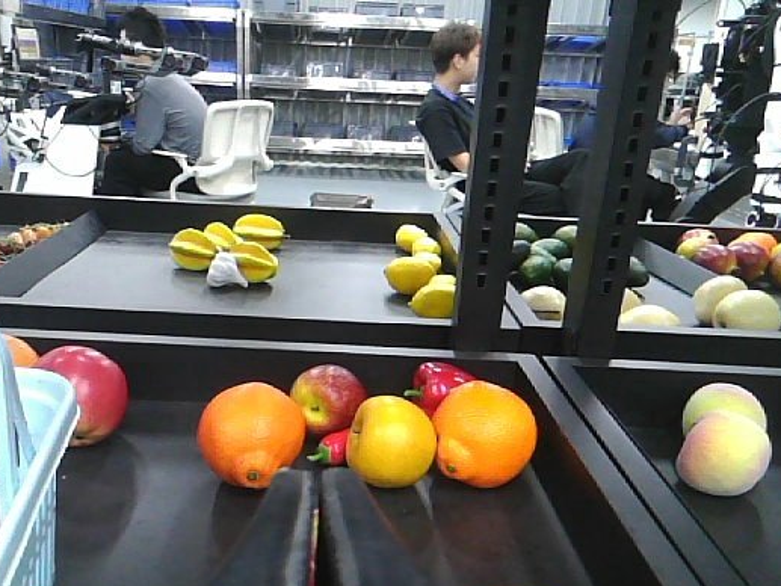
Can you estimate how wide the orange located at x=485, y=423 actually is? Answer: Approx. 9.4 cm.
